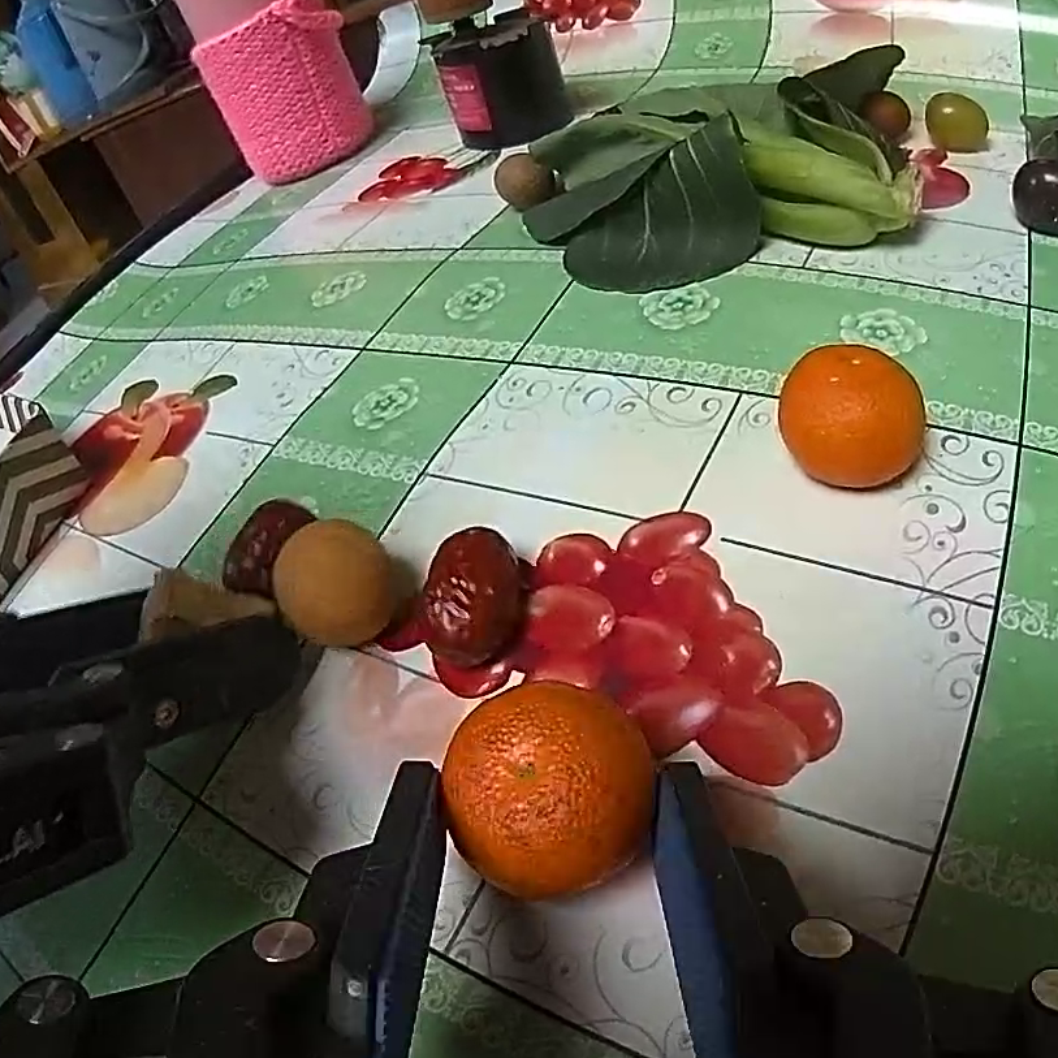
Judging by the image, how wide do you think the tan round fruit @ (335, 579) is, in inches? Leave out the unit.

1

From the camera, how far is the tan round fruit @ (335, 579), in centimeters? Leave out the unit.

15

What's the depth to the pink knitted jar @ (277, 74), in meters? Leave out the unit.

0.34

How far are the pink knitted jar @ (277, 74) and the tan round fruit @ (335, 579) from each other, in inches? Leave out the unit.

13

